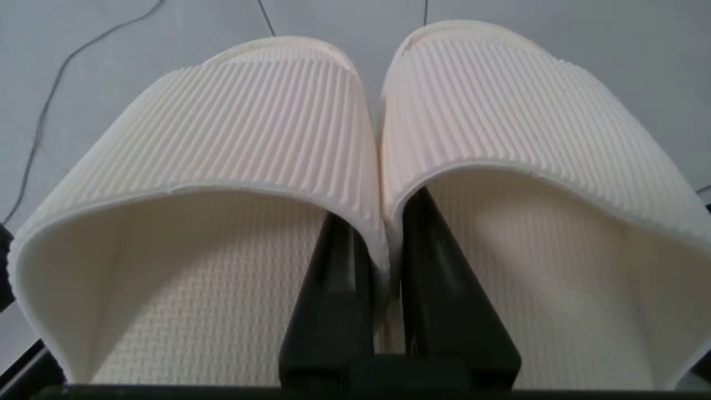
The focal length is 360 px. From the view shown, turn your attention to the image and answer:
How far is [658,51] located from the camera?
0.37 meters

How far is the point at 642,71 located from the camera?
36.2 centimetres

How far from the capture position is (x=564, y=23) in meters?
0.39

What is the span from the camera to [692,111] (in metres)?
0.35

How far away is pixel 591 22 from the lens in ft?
1.27

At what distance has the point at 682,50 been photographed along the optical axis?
366mm

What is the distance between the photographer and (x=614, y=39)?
377mm

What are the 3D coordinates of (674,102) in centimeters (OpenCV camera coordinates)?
(32.2, -9.6, 35.3)

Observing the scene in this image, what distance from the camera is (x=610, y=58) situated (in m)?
0.37

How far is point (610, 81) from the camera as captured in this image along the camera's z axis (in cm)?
36.6
